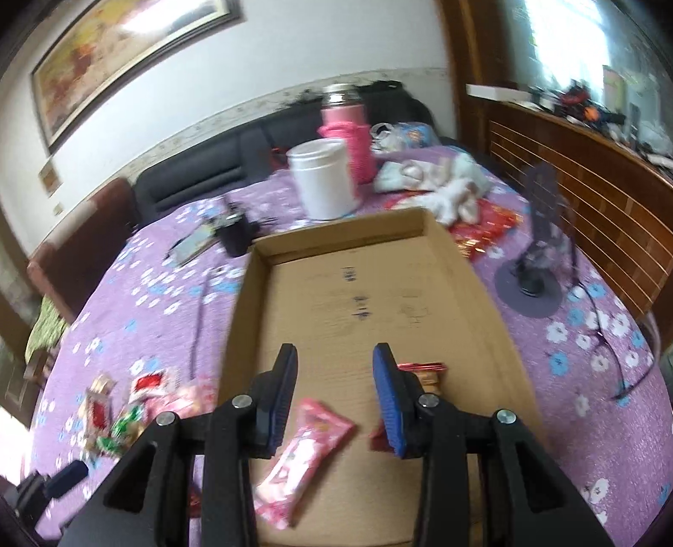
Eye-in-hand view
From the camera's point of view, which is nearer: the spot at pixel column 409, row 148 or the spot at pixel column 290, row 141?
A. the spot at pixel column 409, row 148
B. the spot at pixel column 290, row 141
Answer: A
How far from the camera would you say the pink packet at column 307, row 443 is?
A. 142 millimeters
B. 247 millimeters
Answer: A
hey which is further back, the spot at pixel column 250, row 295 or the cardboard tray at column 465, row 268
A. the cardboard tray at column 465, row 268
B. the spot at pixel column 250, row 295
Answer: B
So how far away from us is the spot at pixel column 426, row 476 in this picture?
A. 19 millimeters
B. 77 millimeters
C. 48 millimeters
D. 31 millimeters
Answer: C
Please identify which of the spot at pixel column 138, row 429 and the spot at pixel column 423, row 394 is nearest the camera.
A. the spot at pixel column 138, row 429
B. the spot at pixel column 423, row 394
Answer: B
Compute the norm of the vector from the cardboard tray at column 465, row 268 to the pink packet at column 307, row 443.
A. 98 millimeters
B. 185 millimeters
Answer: B
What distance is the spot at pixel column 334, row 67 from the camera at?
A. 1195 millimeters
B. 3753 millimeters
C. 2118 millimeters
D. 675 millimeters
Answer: A
